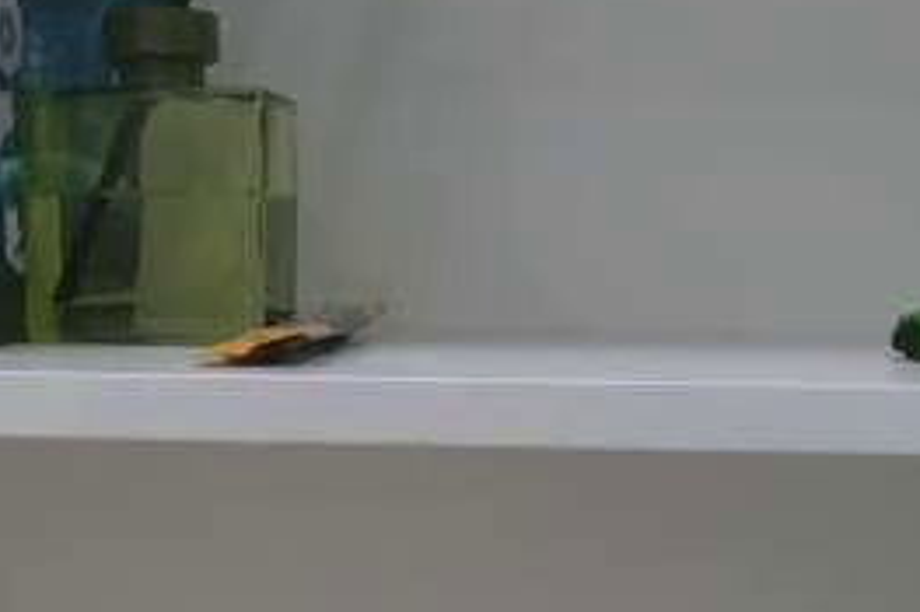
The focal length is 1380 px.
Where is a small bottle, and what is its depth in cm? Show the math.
Position in the image: (159, 173)
Edges: (26, 176), (295, 176)
Span in the image = 295 − 26 = 269 px
True span ≈ 9.4 cm
Distance = focal length × true span / span in the image = 1380 × 9.4 / 269 = 48.2 cm
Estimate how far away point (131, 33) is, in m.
0.472
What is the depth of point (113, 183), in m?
0.475
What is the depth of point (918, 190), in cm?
57.1
